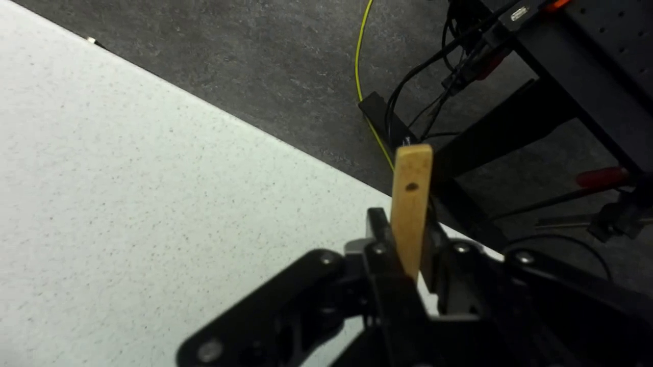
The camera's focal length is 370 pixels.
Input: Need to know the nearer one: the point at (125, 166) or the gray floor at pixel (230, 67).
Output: The point at (125, 166) is in front.
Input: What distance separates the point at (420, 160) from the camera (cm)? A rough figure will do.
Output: 14 cm from the camera.
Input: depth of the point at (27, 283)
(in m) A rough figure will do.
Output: 0.31 m.
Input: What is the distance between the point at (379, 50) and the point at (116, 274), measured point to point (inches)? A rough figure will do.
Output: roughly 45 in
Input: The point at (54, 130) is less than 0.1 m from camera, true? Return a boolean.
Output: False
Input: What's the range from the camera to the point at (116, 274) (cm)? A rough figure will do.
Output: 31 cm, roughly.
